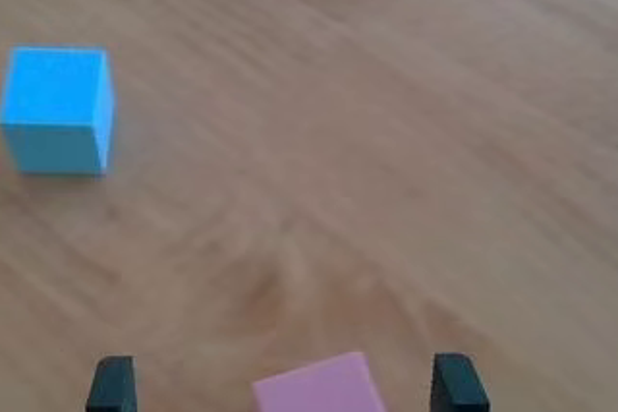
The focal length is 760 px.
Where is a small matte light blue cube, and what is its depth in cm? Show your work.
Location: (58, 103)
Endpoints: (56, 47), (56, 173)
Size in the image = 173 - 47 = 126 px
Physical size ~ 4.2 cm
Depth = focal length * physical size / size in the image = 760 * 4.2 / 126 = 25.3 cm
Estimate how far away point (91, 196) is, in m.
0.255
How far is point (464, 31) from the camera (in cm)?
29.5
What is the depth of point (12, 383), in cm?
22.2
